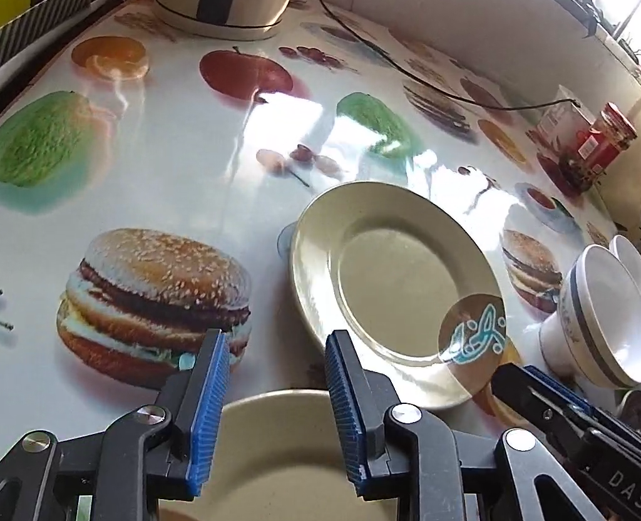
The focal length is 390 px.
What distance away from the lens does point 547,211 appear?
1.269 feet

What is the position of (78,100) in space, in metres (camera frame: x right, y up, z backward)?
(-0.167, 0.112, -0.212)

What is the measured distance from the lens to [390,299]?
0.217m

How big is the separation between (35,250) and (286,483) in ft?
0.545

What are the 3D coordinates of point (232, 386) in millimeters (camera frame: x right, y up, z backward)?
(-39, -58, -167)

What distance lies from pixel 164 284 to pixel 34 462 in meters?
0.131

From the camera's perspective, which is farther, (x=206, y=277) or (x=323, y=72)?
(x=323, y=72)

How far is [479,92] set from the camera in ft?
1.671

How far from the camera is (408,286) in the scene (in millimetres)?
228

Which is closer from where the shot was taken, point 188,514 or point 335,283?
point 188,514

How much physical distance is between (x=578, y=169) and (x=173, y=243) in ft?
1.770

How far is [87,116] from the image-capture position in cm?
20.9

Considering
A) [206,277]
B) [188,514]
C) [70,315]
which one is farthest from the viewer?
[206,277]

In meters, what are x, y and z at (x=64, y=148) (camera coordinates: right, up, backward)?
(-0.155, 0.068, -0.191)

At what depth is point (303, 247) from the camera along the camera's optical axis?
7.88 inches

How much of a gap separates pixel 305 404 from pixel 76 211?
0.154 meters

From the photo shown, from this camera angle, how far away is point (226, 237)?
0.206 m

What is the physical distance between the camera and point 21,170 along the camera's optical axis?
171mm

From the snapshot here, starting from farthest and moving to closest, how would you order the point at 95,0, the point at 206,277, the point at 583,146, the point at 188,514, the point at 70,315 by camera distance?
the point at 583,146 > the point at 95,0 > the point at 206,277 > the point at 70,315 > the point at 188,514

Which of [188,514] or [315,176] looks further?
[315,176]

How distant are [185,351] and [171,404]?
0.091 meters

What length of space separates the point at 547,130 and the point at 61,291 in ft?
2.135

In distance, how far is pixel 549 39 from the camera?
1.632 feet
